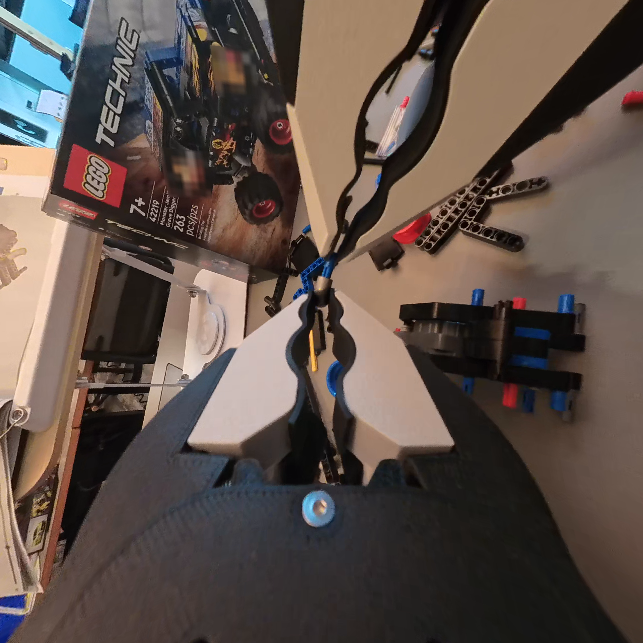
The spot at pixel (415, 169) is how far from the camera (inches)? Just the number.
3.3
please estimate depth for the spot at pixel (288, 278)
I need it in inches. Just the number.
11.8
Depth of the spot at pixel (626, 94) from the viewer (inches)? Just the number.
5.3
